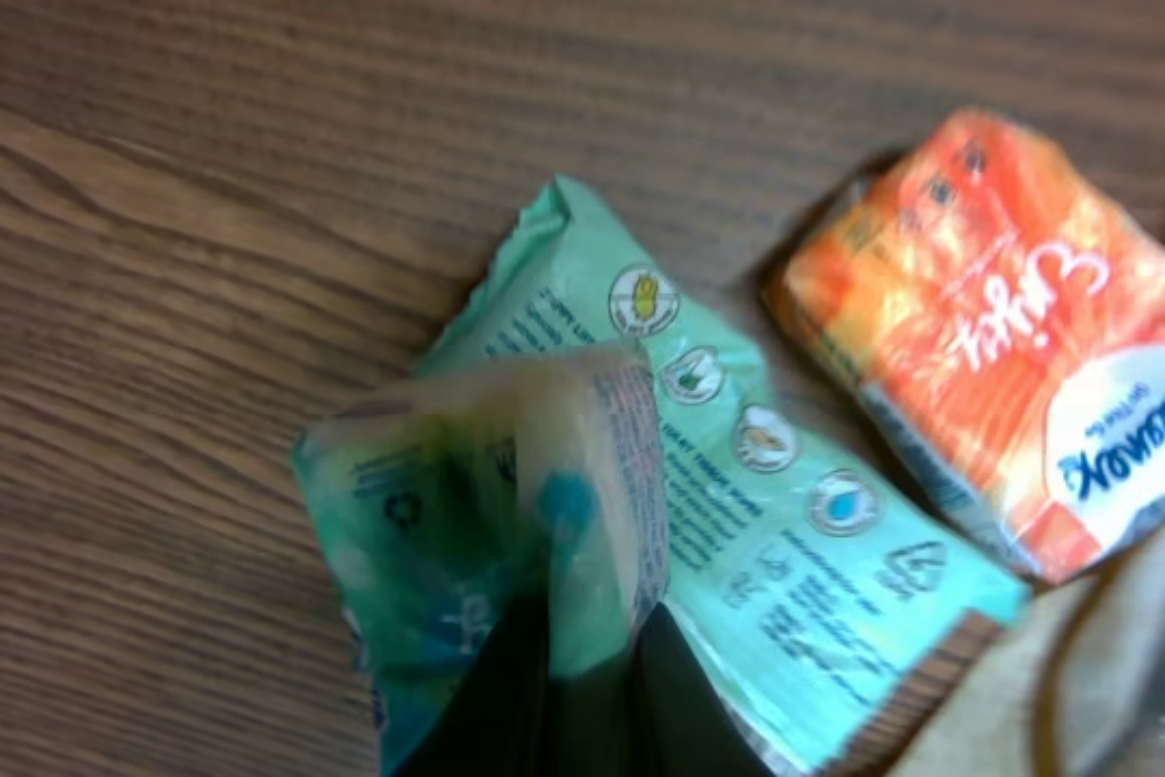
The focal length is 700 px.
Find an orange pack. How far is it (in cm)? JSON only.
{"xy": [1053, 376], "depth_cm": 12.6}
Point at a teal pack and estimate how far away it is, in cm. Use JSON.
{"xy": [825, 583], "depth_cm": 11.8}
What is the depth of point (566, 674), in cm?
7.6
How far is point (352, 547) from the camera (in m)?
0.091
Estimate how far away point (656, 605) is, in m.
0.092
